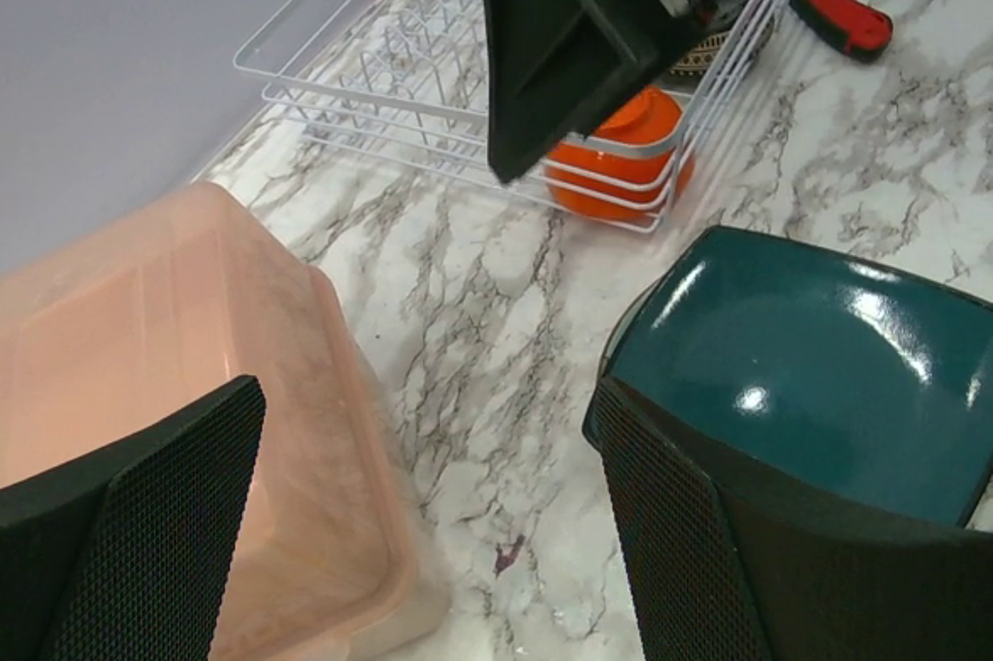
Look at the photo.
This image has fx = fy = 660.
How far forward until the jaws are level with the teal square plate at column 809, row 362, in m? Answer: 0.130 m along the approach axis.
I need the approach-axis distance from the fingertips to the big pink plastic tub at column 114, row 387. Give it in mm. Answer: 64 mm forward.
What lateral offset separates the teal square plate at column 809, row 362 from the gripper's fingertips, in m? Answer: 0.203 m right, approximately.
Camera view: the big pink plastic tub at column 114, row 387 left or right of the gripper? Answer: Going by the photo, left.
